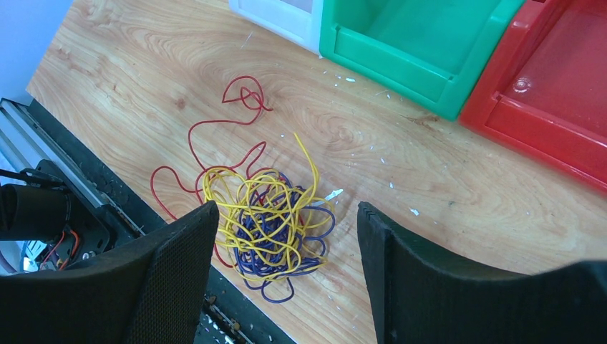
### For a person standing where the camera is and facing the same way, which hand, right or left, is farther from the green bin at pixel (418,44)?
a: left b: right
a

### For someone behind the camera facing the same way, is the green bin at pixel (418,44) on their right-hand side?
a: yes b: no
a

